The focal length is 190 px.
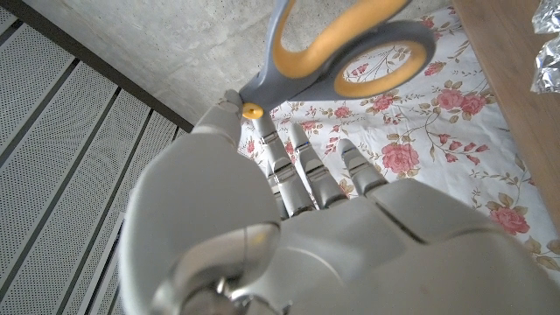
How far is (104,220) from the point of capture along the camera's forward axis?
103.9cm

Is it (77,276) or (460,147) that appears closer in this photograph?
(460,147)

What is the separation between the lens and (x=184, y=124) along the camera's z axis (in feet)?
4.933

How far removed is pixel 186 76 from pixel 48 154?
0.725 metres

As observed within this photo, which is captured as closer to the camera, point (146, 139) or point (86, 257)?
point (86, 257)

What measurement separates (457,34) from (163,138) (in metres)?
1.536

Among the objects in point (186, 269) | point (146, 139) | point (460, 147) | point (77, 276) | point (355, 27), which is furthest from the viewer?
point (146, 139)

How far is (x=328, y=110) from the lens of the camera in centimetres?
72.6

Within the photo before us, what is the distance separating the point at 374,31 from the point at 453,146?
52.6 cm

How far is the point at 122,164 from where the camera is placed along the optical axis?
1.132m

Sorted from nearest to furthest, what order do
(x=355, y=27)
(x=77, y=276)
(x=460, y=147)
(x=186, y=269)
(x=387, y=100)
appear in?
(x=186, y=269) → (x=355, y=27) → (x=460, y=147) → (x=387, y=100) → (x=77, y=276)

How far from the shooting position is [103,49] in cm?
104.9

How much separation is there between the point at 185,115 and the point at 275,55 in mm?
1577

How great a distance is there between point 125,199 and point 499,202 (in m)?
1.506

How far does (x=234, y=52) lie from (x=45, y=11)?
87.7 cm

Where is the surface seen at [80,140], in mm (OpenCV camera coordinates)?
(-997, -102, 993)

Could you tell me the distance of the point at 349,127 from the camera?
620 millimetres

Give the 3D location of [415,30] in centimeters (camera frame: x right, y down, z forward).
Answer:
(6.3, -5.4, 8.7)

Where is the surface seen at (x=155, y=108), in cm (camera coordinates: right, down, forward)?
(-82.1, -34.0, 133.0)

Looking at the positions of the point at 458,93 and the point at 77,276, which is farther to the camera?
the point at 77,276

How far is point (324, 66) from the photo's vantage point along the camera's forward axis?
0.338ft

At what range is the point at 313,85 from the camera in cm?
11.2

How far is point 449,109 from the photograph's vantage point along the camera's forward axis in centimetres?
50.6
